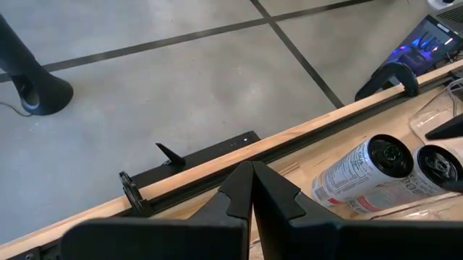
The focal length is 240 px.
### For the can near (x=377, y=165), is its width over 40 millimeters? Yes or no?
yes

### Measure the can near (x=377, y=165) for me, longest side.
148 millimeters

### Find the distance between the can near (x=377, y=165) and the camera.
256 millimeters

